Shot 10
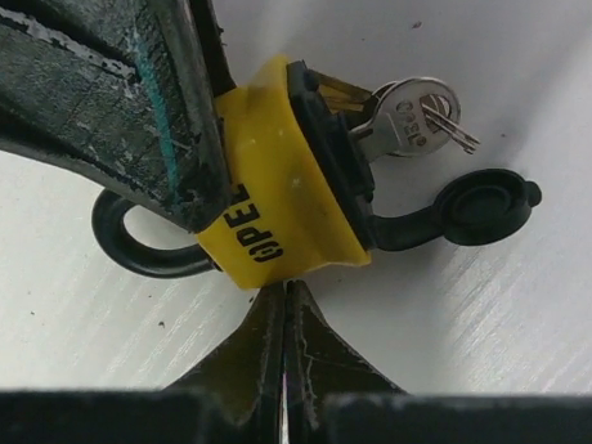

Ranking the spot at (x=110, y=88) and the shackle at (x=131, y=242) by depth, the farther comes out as the shackle at (x=131, y=242).
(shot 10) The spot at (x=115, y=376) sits 162 mm from the camera.
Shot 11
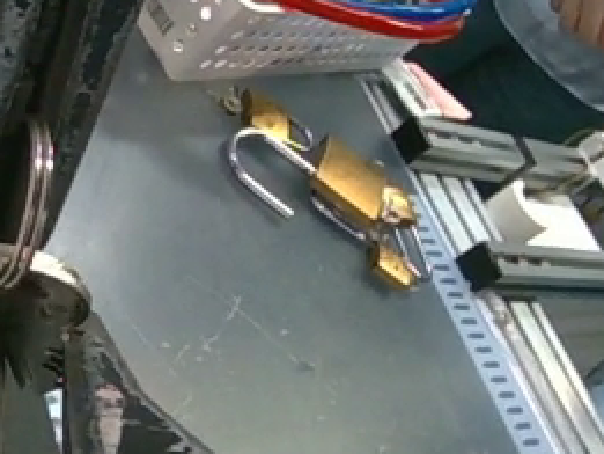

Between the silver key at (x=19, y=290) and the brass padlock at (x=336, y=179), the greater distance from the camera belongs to the brass padlock.
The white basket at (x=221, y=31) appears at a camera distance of 622 mm.
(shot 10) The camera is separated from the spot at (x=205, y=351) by 158 mm.
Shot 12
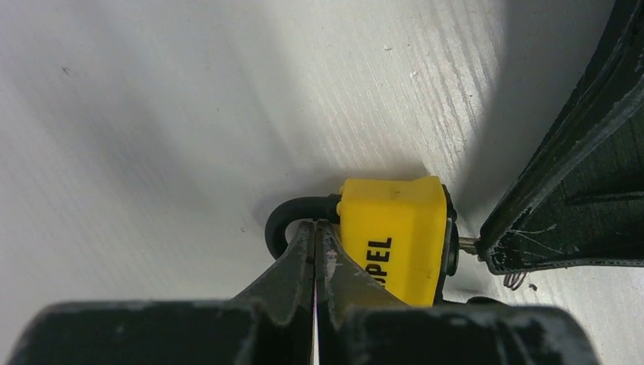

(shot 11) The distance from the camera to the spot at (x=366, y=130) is 794 mm.
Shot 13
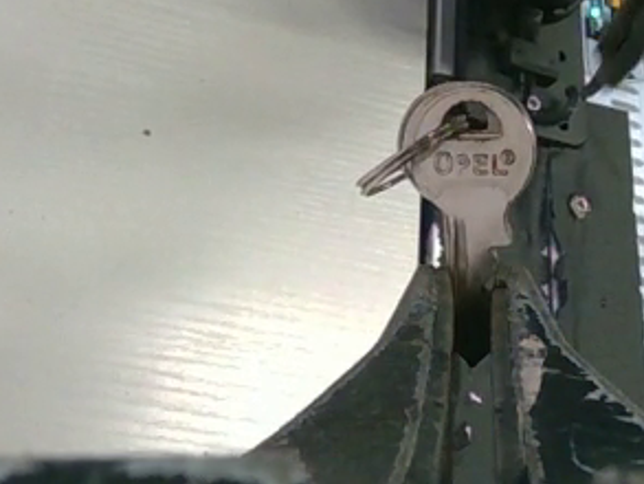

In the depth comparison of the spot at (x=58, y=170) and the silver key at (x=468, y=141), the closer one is the silver key at (x=468, y=141).
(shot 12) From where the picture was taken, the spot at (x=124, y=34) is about 135 mm away.
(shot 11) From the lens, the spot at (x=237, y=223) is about 621 mm away.
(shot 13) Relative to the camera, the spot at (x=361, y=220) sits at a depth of 412 mm.
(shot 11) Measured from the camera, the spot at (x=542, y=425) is 734 mm away.
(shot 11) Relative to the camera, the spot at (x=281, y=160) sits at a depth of 687 mm.
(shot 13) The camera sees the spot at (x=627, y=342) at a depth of 434 mm.
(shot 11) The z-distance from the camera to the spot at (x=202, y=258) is 579 mm.
